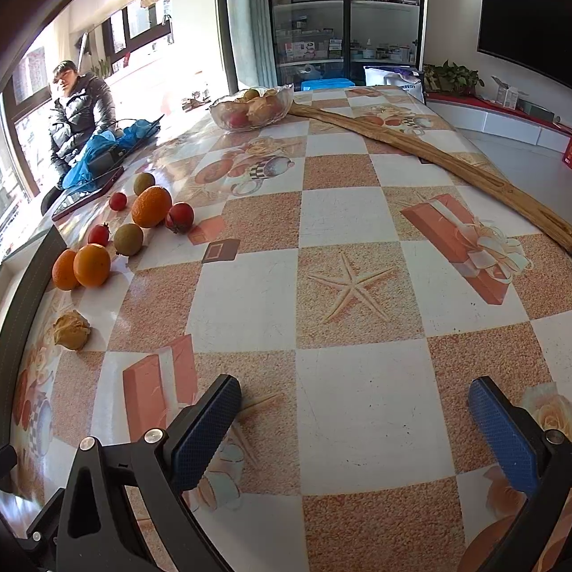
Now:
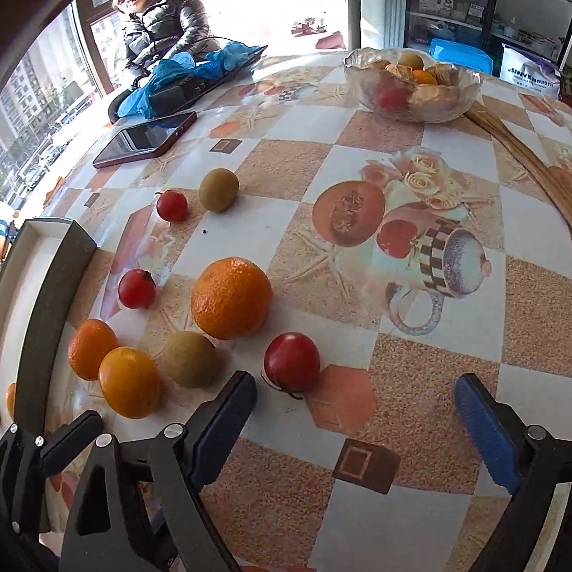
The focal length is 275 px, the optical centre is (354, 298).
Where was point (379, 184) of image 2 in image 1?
[230, 158]
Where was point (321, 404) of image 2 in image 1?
[196, 235]
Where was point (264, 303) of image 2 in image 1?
[166, 199]
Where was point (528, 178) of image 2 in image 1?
[332, 127]
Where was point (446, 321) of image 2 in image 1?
[264, 186]
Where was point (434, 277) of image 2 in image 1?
[257, 175]
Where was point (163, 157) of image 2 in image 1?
[105, 195]
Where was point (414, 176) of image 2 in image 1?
[250, 148]
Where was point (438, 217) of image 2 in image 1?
[262, 157]
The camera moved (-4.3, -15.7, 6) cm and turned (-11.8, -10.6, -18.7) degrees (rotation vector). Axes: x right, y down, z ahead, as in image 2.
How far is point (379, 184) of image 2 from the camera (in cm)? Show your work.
Same point in image 1: (230, 158)
Lens distortion: too large to triangulate
Depth ≈ 16.5 cm
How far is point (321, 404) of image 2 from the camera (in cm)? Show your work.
Same point in image 1: (196, 235)
Lens distortion: too large to triangulate
Depth ≈ 11.3 cm
